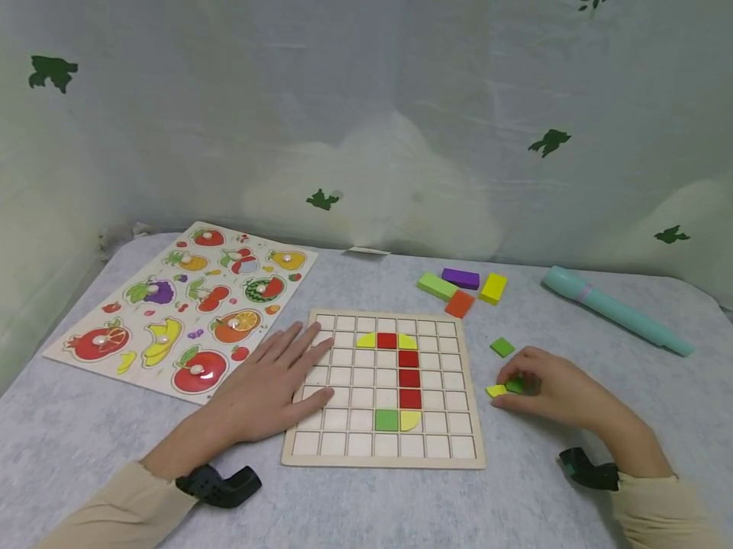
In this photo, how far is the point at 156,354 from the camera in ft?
1.53

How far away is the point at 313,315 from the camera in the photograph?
527 millimetres

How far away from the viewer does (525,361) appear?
0.43m

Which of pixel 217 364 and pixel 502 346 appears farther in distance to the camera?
pixel 502 346

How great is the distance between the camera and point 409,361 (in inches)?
18.98

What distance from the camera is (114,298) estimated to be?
1.732 feet

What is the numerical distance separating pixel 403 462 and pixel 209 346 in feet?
0.93

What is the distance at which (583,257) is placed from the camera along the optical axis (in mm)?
672

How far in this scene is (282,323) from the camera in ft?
1.69

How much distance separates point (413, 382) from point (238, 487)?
0.723ft

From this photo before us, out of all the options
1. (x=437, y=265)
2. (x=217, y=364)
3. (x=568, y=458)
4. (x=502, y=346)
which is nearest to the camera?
(x=568, y=458)

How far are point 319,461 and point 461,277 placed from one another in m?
0.36

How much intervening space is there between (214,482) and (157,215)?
1.624ft

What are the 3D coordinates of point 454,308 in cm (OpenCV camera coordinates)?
(13.6, 5.8, 55.5)

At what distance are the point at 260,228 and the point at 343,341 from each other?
12.11 inches

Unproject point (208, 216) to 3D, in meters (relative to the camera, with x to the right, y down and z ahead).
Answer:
(-0.272, -0.113, 0.657)

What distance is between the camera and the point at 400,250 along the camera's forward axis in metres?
0.68

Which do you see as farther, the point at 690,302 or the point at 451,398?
the point at 690,302

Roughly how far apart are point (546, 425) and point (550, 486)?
0.07 metres

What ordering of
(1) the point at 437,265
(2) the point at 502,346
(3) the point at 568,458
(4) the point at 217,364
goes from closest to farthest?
(3) the point at 568,458 → (4) the point at 217,364 → (2) the point at 502,346 → (1) the point at 437,265

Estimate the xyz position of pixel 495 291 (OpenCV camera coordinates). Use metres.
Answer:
(0.209, 0.031, 0.580)

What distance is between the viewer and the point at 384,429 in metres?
0.42

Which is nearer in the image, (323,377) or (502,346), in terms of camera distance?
(323,377)
